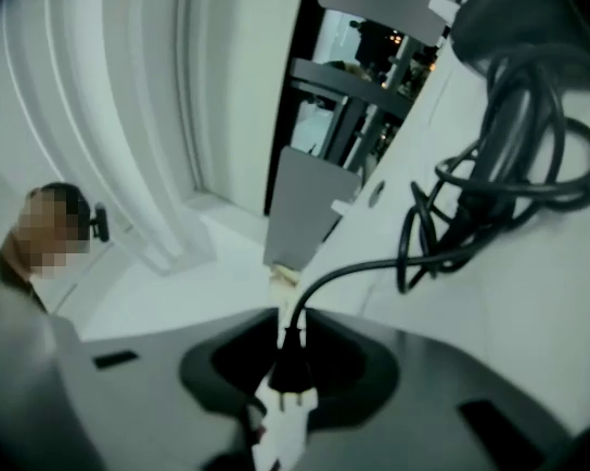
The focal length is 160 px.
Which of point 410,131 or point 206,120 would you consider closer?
point 410,131

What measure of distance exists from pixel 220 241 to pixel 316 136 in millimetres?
1091

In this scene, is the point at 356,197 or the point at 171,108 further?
the point at 171,108

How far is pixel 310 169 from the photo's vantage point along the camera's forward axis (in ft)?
1.420

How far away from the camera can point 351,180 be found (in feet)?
1.358

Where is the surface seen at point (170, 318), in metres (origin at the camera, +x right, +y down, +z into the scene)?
(-1.225, 0.845, 1.285)

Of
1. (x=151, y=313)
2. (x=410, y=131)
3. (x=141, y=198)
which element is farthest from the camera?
(x=151, y=313)

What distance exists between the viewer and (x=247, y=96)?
56.0 centimetres

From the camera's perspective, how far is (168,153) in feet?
2.514

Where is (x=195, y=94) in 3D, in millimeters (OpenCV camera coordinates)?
(-517, -737, 600)

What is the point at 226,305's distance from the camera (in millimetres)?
1492

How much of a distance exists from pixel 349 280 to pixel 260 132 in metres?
0.742

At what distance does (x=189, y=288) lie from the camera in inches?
59.02

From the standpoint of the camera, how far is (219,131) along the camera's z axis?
74.1 cm

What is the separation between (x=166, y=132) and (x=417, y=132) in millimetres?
1118

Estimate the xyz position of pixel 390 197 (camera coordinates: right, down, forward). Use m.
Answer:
(0.163, -0.063, 0.250)

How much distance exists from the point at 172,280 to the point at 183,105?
5.450 feet

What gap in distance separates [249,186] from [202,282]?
1223 millimetres

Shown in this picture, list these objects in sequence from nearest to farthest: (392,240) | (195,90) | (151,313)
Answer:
(392,240) < (195,90) < (151,313)

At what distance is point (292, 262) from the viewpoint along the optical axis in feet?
2.902

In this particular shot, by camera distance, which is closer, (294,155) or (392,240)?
(392,240)

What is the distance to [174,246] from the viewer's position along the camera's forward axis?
1643 mm

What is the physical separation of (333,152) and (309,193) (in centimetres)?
34.6
